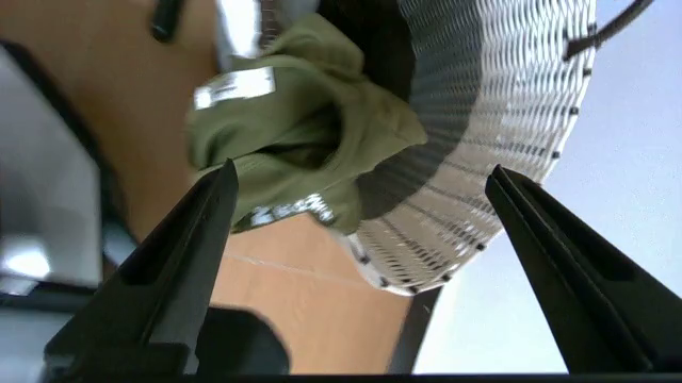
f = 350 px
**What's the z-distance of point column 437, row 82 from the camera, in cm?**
about 52.3 centimeters

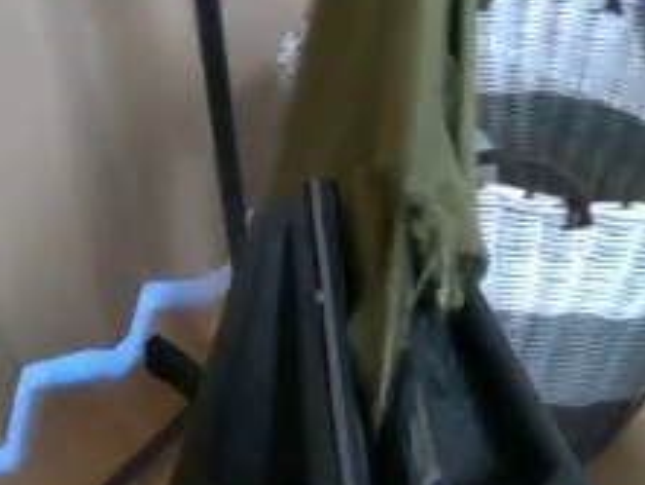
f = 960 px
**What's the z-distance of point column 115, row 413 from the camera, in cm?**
about 118.5 centimeters

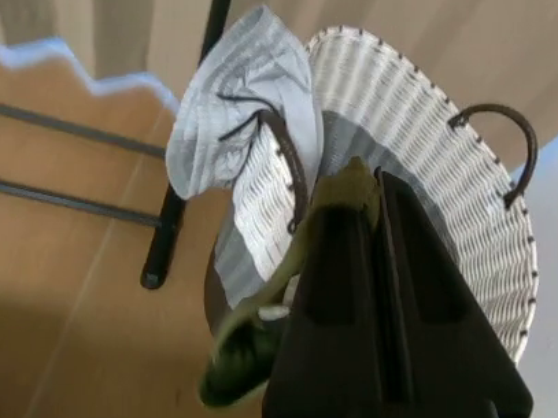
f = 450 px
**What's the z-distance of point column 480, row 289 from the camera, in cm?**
about 56.1 centimeters

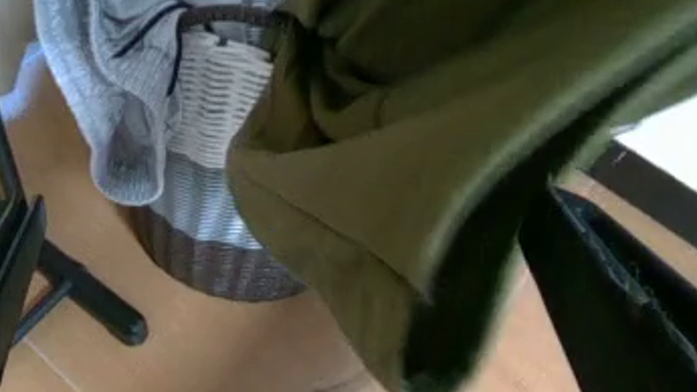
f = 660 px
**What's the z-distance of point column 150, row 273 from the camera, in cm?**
about 86.5 centimeters

